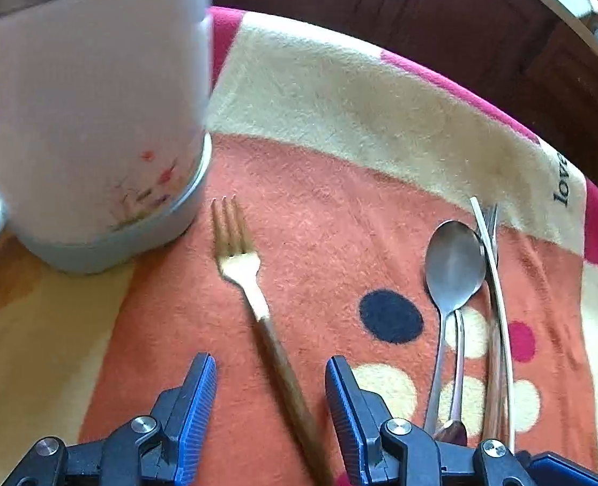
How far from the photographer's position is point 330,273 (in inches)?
6.10

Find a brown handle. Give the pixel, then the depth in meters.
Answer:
(268,334), 0.130 meters

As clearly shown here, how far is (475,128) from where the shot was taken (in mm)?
211

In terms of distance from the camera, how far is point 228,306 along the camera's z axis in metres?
0.13

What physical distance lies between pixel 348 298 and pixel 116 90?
0.12 metres

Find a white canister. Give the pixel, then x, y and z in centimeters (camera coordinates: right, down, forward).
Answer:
(80, 114), at (-5.8, -3.8, 7.1)

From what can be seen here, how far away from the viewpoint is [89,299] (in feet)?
0.38

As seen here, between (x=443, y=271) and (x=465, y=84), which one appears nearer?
(x=443, y=271)

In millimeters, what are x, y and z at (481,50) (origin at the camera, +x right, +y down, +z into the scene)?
(496, -531, 677)

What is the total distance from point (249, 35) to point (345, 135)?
91 mm

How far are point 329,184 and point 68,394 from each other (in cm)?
16.3

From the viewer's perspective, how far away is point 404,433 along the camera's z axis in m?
0.07

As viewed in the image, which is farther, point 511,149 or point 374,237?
point 511,149

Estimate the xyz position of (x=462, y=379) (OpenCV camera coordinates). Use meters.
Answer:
(0.085, 0.066, 0.143)

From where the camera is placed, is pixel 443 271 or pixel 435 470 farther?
pixel 443 271

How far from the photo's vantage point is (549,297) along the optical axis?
7.78 inches

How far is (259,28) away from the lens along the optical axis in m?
0.18

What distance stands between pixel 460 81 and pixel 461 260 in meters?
0.85

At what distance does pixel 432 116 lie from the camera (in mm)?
205
